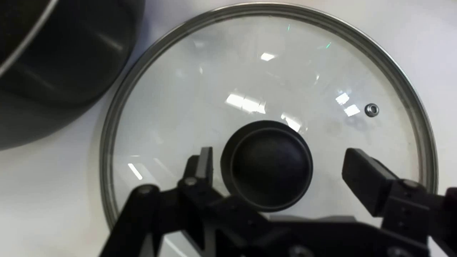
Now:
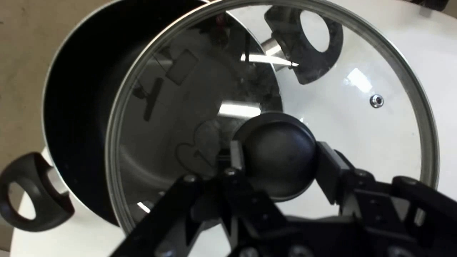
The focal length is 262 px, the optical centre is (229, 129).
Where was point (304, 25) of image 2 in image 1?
out of view
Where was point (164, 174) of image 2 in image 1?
out of view
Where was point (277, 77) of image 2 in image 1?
out of view
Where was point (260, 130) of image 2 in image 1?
moved
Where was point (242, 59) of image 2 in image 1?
out of view
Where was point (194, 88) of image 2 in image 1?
out of view
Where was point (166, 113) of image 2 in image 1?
out of view
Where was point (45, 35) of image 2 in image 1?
out of view
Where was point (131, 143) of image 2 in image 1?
out of view
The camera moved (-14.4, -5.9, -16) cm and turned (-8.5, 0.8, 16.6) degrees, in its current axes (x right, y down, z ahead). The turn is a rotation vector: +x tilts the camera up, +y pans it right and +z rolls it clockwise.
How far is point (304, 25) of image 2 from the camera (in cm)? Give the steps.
Same point in image 1: out of view, so can't triangulate
Depth ≈ 22.9 cm
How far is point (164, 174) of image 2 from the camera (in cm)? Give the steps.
Same point in image 1: out of view, so can't triangulate
Depth ≈ 22.0 cm
